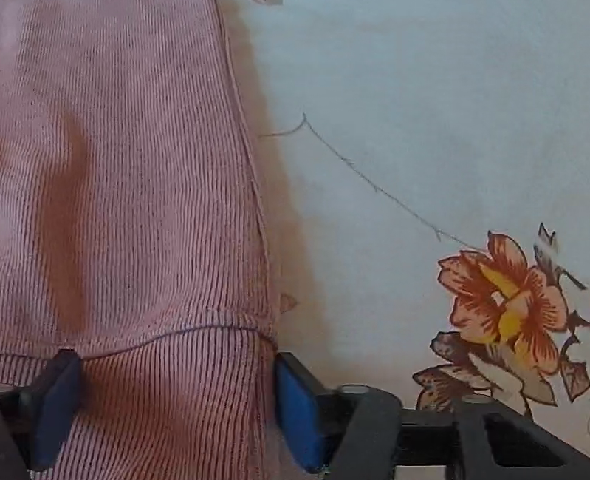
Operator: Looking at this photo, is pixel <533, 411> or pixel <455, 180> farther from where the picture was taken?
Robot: pixel <455, 180>
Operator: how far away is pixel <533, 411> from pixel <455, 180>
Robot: 103 millimetres
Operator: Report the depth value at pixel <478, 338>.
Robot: 188 millimetres
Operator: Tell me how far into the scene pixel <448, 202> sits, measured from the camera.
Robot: 225 millimetres
